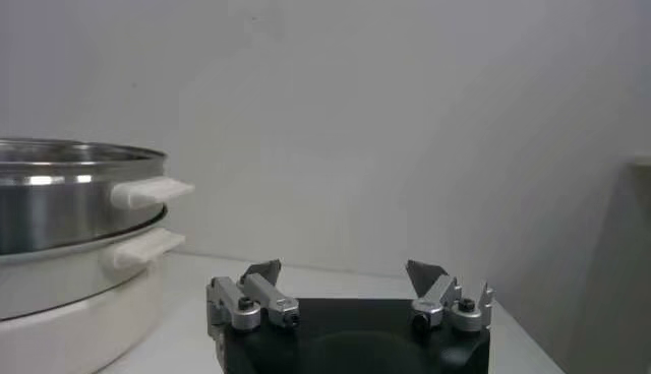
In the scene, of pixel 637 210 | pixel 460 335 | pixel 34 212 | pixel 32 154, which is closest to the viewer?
pixel 460 335

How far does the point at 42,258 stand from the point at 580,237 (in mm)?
791

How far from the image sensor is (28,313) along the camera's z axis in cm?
28.6

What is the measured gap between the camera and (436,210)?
0.63m

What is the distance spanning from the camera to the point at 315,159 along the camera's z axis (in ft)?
2.07

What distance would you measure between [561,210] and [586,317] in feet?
0.74

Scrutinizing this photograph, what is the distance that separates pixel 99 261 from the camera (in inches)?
12.54

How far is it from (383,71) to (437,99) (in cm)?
10.8

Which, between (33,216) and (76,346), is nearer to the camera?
(33,216)

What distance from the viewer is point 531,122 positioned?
588 mm

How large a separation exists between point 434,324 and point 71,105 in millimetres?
796

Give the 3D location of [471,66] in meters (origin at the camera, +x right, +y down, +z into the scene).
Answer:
(0.249, -0.214, 0.581)

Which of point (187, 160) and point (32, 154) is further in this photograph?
point (187, 160)

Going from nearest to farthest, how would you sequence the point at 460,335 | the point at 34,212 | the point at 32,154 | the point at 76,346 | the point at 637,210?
the point at 460,335
the point at 34,212
the point at 76,346
the point at 32,154
the point at 637,210

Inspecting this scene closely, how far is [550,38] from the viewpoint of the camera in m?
0.56

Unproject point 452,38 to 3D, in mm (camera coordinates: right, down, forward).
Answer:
(214, -261, 576)

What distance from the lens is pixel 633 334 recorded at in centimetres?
64.7

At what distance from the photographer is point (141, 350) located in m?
0.39

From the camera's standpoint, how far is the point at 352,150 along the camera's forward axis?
62.2 cm

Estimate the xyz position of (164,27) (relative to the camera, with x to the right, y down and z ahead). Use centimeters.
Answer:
(-30.9, -30.0, 61.8)

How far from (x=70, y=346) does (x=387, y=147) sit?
0.52 meters

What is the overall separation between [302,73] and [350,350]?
551mm

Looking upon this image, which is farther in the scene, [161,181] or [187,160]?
[187,160]
